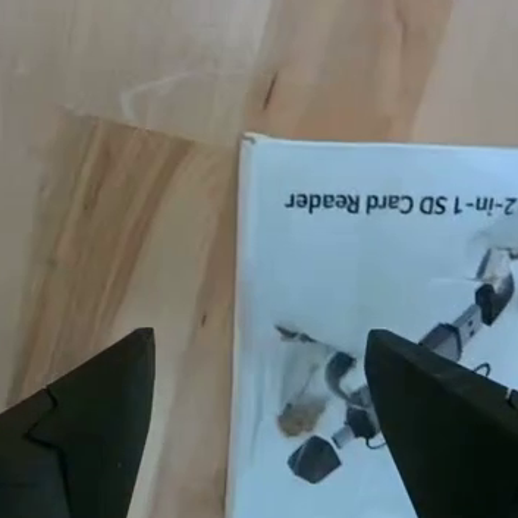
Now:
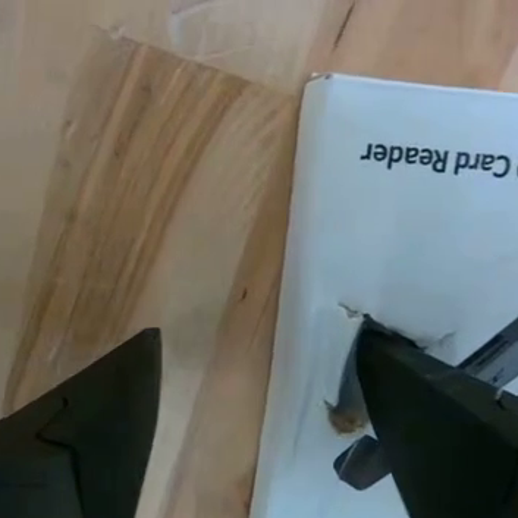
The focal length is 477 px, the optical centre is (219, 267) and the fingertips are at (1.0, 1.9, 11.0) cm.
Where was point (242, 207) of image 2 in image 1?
[197, 246]
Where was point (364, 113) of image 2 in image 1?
[287, 169]
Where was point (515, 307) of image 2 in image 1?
[431, 318]
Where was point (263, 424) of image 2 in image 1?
[230, 428]
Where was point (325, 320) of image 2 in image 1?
[270, 341]
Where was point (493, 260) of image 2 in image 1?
[404, 278]
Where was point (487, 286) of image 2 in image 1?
[401, 301]
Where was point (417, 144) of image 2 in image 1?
[332, 191]
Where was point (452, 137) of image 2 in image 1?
[363, 183]
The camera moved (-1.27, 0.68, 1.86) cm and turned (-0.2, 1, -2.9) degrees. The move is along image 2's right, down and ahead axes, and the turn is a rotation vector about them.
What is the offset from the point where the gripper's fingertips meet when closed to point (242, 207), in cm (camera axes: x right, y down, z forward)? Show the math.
In image 1: (197, 246)
Lens distortion: small
Corrected for the turn = (197, 246) rotated by (0.2, -1, 2.9) degrees = (190, 243)
Shift in x = 190 − 242 = -52 px
Pixels from centre = 190 − 219 = -29 px
Depth = (focal length × move right − pixels from centre × move ahead) ÷ shift = (477 × (-1.27) − (-29) × 1.86) ÷ (-52) = (-605.79 − (-53.94)) ÷ (-52) = -551.85 ÷ (-52) = 10.6 cm
Right of the camera = (x − centre x) × depth ÷ focal length = (242 − 219) × 10.6 ÷ 477 = 0.5 cm
Down from the camera = (y − centre y) × depth ÷ focal length = (207 − 267) × 10.6 ÷ 477 = -1.3 cm
Offset = (right, down, depth) − fingertips = (0.5, -1.3, 10.6) − (1.0, 1.9, 11.0) = (-0.5, -3.2, -0.4) cm
Is that point where the fingertips would close? no
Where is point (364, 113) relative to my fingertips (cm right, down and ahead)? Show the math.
In image 1: (287, 169)
Lens distortion: small
Corrected for the turn = (287, 169) rotated by (0.2, -1, 2.9) degrees = (283, 171)
Shift in x = 283 − 364 = -81 px
Pixels from centre = 283 − 219 = 64 px
Depth = (focal length × move right − pixels from centre × move ahead) ÷ shift = (477 × (-1.27) − 64 × 1.86) ÷ (-81) = (-605.79 − 119.04) ÷ (-81) = -724.83 ÷ (-81) = 8.9 cm
Right of the camera = (x − centre x) × depth ÷ focal length = (364 − 219) × 8.9 ÷ 477 = 2.7 cm
Down from the camera = (y − centre y) × depth ÷ focal length = (113 − 267) × 8.9 ÷ 477 = -2.9 cm
Offset = (right, down, depth) − fingertips = (2.7, -2.9, 8.9) − (1.0, 1.9, 11.0) = (1.7, -4.8, -2.1) cm
Is that point where the fingertips would close? no
